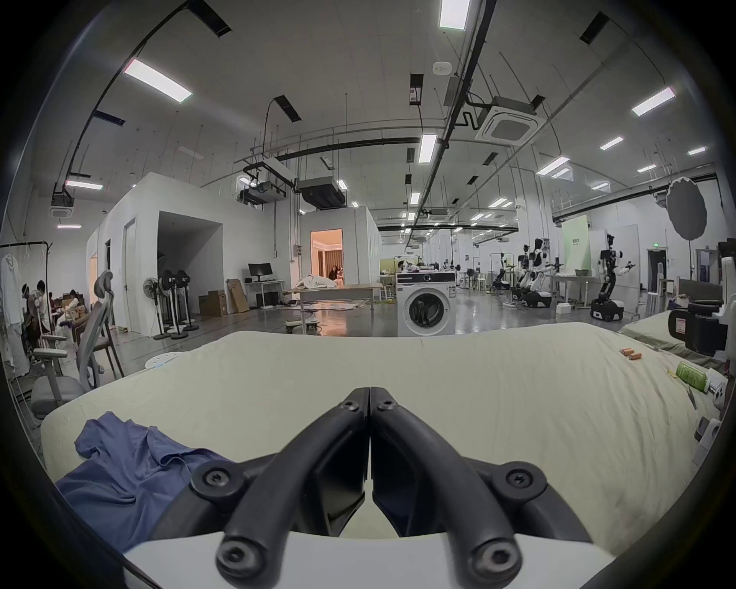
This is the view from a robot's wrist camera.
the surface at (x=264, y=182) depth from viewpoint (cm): 522
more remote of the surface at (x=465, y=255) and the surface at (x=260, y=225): surface at (x=465, y=255)
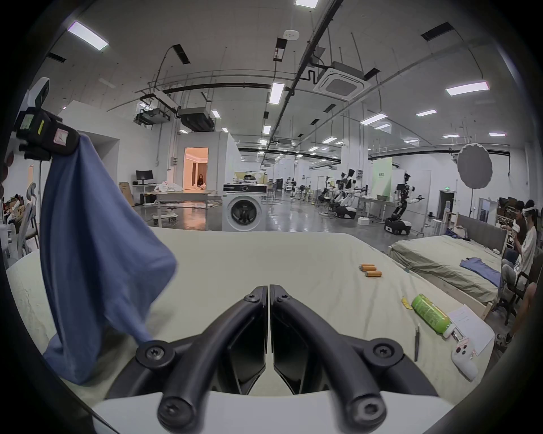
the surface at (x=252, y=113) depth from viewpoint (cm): 728
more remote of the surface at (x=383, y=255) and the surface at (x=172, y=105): surface at (x=172, y=105)
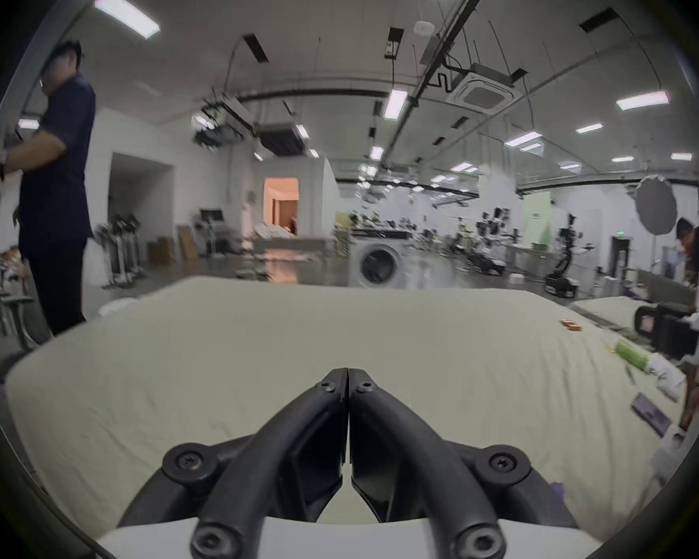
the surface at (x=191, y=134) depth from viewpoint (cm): 441
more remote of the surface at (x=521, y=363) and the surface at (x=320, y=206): surface at (x=320, y=206)
